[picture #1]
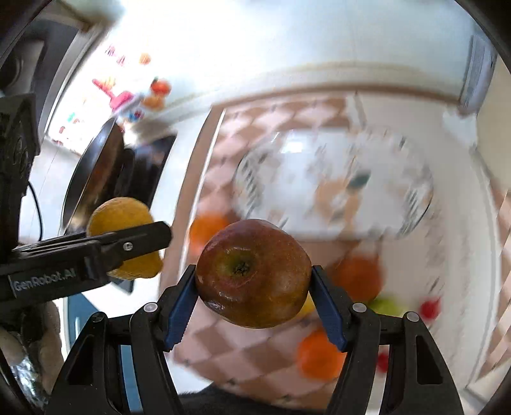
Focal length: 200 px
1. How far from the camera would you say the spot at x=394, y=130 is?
23.3 centimetres
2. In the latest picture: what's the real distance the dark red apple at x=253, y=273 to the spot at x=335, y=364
15.1 centimetres
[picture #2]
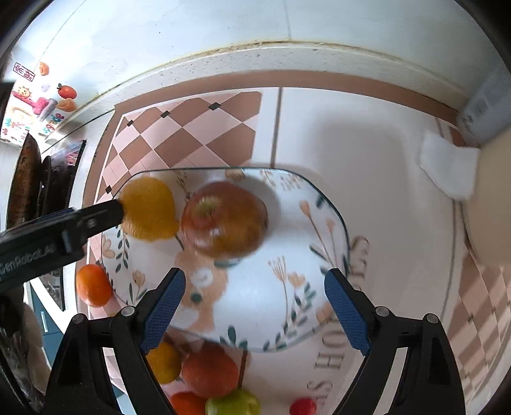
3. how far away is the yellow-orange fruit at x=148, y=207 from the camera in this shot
14.4 centimetres
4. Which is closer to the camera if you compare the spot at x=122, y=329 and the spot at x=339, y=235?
the spot at x=122, y=329
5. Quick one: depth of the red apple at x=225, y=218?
12.6 centimetres
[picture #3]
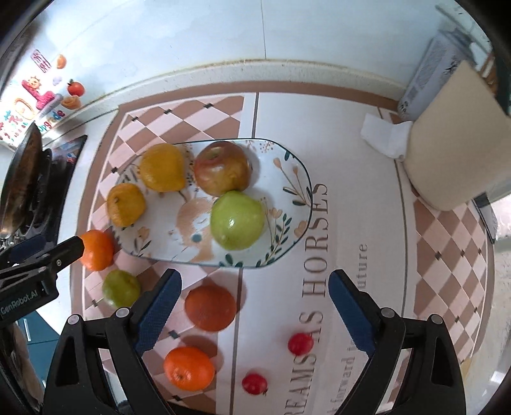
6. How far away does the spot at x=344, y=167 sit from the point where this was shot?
24.3 centimetres
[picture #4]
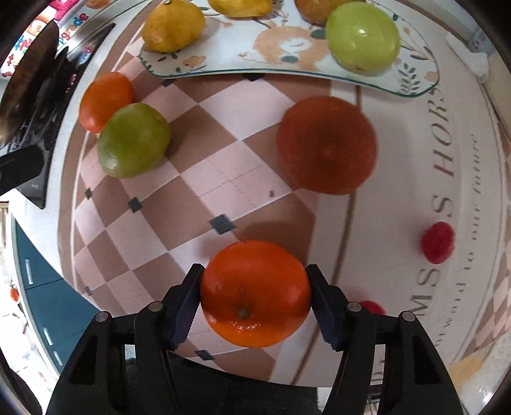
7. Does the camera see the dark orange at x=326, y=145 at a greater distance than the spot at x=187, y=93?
no
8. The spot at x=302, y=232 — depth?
12.3 centimetres
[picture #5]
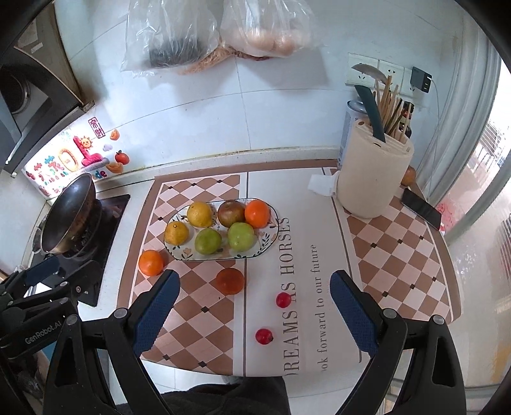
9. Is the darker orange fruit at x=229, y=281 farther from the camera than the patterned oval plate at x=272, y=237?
no
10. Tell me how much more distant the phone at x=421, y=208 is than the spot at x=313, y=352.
12.6 centimetres
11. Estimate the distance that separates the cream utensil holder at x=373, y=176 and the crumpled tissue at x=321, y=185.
17.2 centimetres
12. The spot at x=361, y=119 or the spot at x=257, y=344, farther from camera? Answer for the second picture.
the spot at x=361, y=119
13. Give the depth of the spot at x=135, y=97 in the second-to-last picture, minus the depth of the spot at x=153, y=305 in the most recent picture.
6.6 centimetres
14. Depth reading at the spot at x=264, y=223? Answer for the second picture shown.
14.3 centimetres
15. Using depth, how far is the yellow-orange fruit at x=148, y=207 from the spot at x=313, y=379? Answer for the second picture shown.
23.0 centimetres
